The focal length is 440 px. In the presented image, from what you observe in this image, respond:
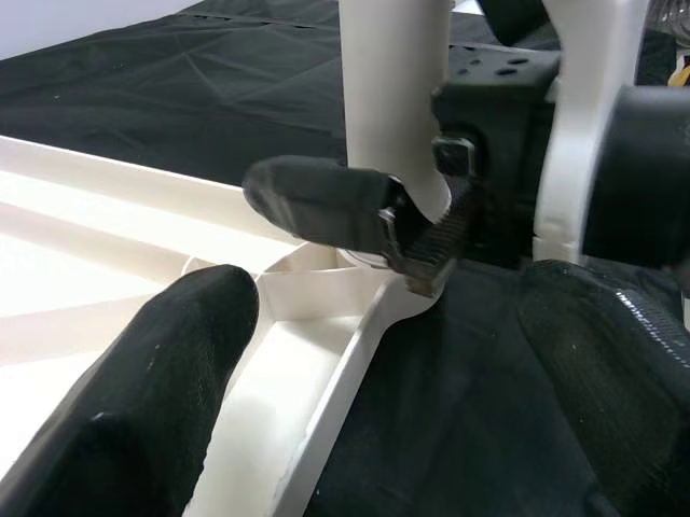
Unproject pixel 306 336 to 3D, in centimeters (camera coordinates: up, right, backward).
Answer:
(-3.2, -1.6, -17.5)

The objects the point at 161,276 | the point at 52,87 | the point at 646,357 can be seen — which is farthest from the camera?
the point at 52,87

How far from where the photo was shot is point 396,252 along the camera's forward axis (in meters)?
0.112

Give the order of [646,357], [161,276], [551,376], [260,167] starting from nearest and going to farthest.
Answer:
[646,357], [551,376], [260,167], [161,276]

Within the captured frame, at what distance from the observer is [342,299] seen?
0.569 feet

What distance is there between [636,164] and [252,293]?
0.293ft

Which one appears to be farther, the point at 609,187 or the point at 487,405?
the point at 487,405

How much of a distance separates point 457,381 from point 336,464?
5.6 centimetres

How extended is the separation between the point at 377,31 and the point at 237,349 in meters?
0.101

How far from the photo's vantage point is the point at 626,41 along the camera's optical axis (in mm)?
90

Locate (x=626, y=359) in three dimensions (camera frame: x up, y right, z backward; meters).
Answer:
(-0.015, 0.042, -0.065)

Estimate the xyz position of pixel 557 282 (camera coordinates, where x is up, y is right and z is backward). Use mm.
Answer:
(-5, 39, -81)

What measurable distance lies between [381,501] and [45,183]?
9.92 inches

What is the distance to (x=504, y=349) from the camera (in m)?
0.180

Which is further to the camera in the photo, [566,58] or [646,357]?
[566,58]

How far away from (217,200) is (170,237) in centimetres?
3.1

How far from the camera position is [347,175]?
0.114m

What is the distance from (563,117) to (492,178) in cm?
2.4

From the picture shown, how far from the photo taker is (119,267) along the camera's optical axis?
8.23 inches

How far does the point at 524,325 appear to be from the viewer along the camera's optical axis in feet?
0.310

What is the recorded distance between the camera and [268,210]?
0.130 m

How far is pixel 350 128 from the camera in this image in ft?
0.526

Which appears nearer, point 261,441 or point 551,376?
point 551,376
